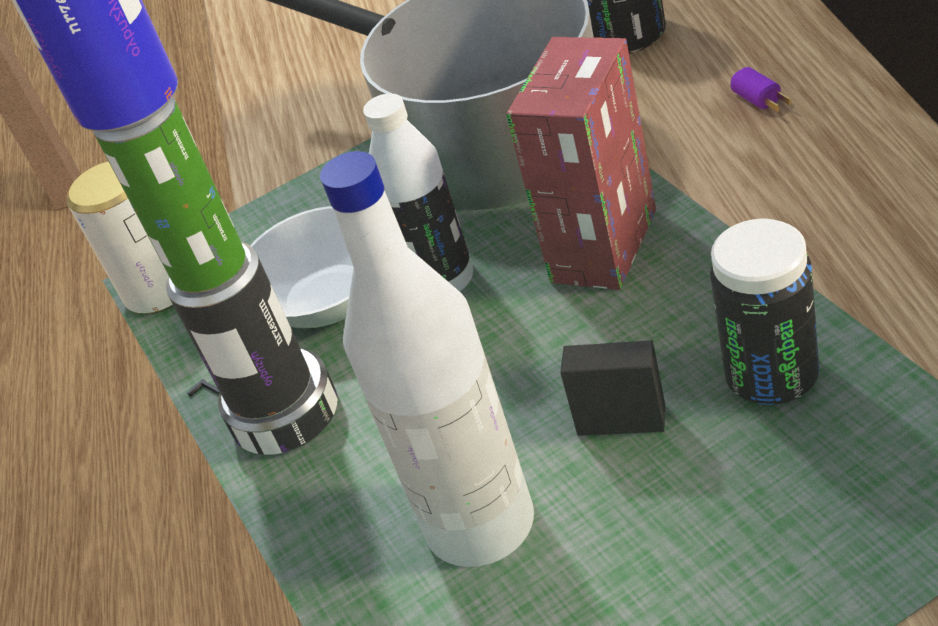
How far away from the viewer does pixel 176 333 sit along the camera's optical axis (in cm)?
109.4

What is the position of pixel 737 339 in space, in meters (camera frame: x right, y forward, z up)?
(0.175, 0.850, -0.017)

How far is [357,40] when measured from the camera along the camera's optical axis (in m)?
1.38

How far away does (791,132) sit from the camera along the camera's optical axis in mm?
1098

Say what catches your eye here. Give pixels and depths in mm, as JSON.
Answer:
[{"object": "plug", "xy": [758, 89], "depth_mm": 1118}, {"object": "bottle", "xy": [426, 380], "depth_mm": 732}]

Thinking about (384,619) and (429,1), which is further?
(429,1)

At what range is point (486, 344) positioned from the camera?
99.7 cm

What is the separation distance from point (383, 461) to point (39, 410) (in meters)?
1.48

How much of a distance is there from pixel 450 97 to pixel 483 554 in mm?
545

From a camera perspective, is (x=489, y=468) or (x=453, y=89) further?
(x=453, y=89)

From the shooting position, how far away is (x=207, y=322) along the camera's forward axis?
874mm

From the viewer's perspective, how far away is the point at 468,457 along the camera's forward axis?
78.2cm

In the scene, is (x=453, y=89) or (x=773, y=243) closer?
(x=773, y=243)

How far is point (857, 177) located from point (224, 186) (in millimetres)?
1768

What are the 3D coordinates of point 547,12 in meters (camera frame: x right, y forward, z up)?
(0.071, 1.178, 0.272)

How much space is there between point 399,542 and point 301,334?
24.1cm

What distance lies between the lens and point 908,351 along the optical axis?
89.6cm

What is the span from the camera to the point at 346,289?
107.7 cm
